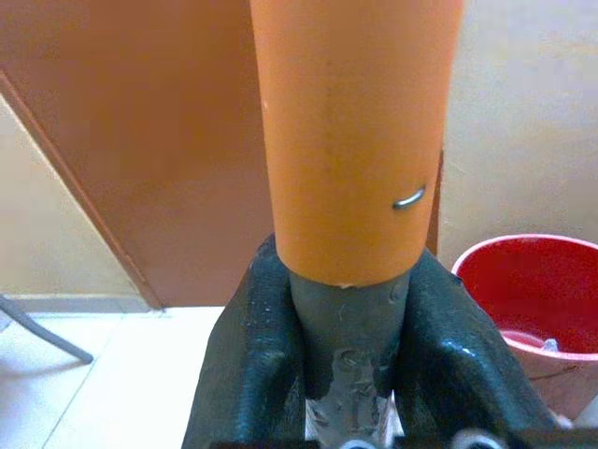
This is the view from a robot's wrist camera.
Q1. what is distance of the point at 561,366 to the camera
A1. 21.8 inches

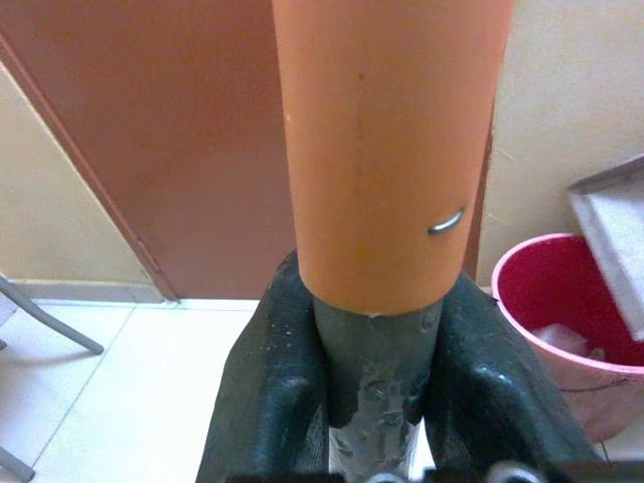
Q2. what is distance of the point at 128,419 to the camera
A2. 35.7 inches

